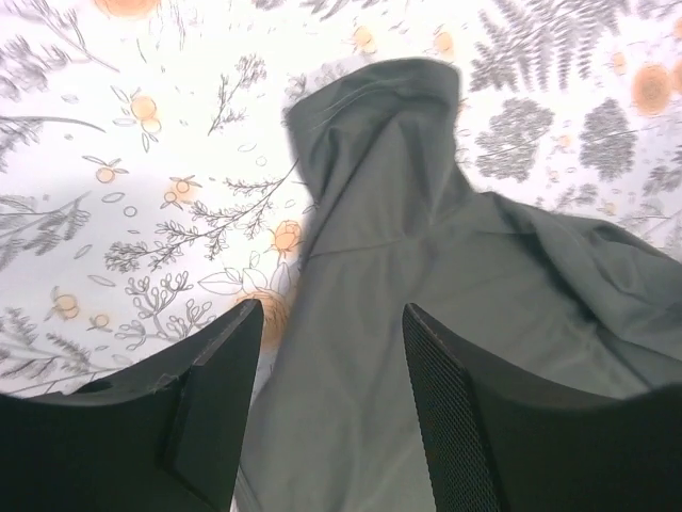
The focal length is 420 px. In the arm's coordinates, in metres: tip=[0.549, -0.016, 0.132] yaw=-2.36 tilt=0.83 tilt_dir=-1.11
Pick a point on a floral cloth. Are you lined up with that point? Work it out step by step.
Floral cloth: at (155, 200)
Where the gripper would land if it went straight down: (270, 270)
Gap right in the picture ~ -0.065 m
Gap up in the picture ~ 0.042 m
Picture right, in the arm's axes = (cos(yaw), sin(yaw)) = (cos(-2.36), sin(-2.36)) = (-0.710, -0.704)
Picture up, in the arm's axes = (-sin(yaw), cos(yaw)) = (0.704, -0.710)
Move = gap right * picture right + gap up * picture up = -0.065 * (-0.710, -0.704) + 0.042 * (0.704, -0.710) = (0.076, 0.016) m
New position = tip + move = (0.549, -0.016) + (0.076, 0.016) = (0.625, 0.000) m
Distance to move = sqrt(0.076**2 + 0.016**2) = 0.078 m
Lined up (within 0.02 m)? 0.078 >= 0.02, so no
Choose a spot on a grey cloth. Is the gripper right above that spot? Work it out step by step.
Grey cloth: at (569, 298)
Where the gripper would land if it went straight down: (270, 270)
Gap right in the picture ~ 0.241 m
Gap up in the picture ~ -0.031 m
Picture right, in the arm's axes = (cos(yaw), sin(yaw)) = (cos(-2.36), sin(-2.36)) = (-0.710, -0.704)
Picture up, in the arm's axes = (-sin(yaw), cos(yaw)) = (0.704, -0.710)
Move = gap right * picture right + gap up * picture up = 0.241 * (-0.710, -0.704) + (-0.031) * (0.704, -0.710) = (-0.193, -0.148) m
New position = tip + move = (0.549, -0.016) + (-0.193, -0.148) = (0.356, -0.164) m
Distance to move = sqrt((-0.193)**2 + (-0.148)**2) = 0.243 m
Lined up (within 0.02 m)? 0.243 >= 0.02, so no
